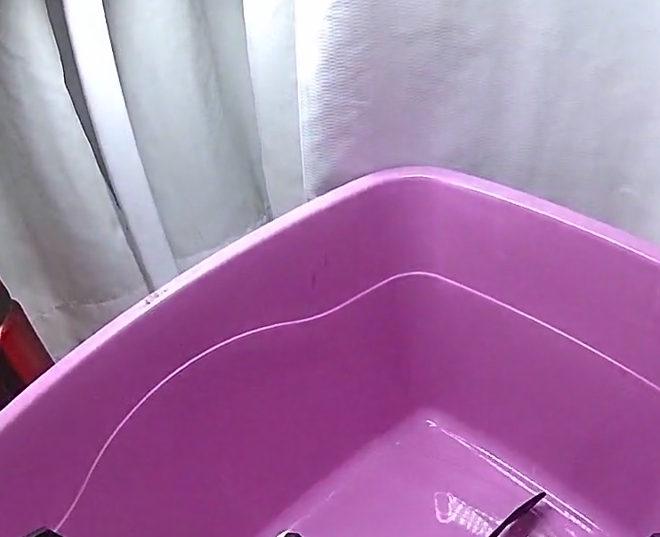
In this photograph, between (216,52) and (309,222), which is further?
(216,52)

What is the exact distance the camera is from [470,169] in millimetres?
312

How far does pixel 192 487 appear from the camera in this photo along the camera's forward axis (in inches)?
11.39

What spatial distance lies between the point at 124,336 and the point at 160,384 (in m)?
0.033

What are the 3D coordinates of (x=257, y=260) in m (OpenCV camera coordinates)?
(-0.037, -0.005, 0.283)

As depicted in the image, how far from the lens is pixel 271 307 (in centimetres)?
29.7

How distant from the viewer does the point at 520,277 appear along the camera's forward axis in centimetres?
28.1

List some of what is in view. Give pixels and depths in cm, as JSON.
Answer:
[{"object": "tub", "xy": [563, 228], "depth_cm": 24.9}]

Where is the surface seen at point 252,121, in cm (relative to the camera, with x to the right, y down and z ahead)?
(-8.3, -14.9, 53.8)

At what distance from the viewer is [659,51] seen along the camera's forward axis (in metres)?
0.221

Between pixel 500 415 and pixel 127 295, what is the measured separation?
0.366 metres

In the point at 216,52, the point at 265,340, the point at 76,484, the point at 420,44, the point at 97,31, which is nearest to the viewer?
the point at 76,484

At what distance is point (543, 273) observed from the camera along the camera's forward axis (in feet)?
0.879

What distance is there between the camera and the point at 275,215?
0.511 meters

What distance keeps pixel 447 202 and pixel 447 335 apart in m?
0.090

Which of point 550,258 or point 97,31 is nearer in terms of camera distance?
point 550,258

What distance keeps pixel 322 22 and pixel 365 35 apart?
0.075 feet

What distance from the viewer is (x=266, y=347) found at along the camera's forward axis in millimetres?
301
